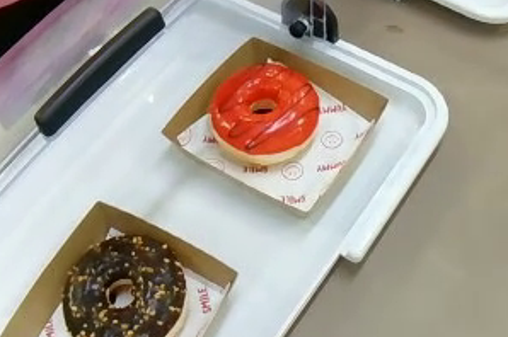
Question: To place a cup beside the chocolate nut donut seen at (127, 285) on the side away from the red-glazed donut seen at (266, 106), should it go right or left of the chocolate nut donut seen at (127, 285) in the image?
A) left
B) right
Answer: A) left

Question: To narrow the gap between the red-glazed donut seen at (266, 106) and the chocolate nut donut seen at (127, 285) by nudging only the chocolate nut donut seen at (127, 285), which side of the chocolate nut donut seen at (127, 285) do you touch, left or right, in the camera's view?
A) left
B) right
Answer: A) left

